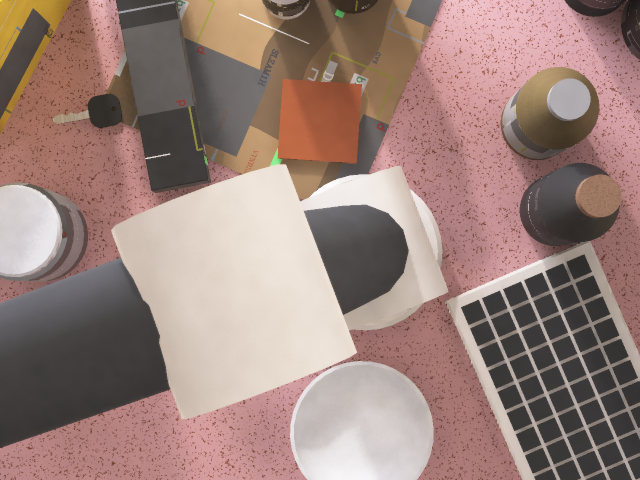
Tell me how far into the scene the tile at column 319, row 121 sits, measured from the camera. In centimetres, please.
144
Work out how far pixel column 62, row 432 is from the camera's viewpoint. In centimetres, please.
144
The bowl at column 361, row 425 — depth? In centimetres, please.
143
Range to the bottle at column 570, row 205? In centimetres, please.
126
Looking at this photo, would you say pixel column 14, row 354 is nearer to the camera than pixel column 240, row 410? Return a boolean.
true
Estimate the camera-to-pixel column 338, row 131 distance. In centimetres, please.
144
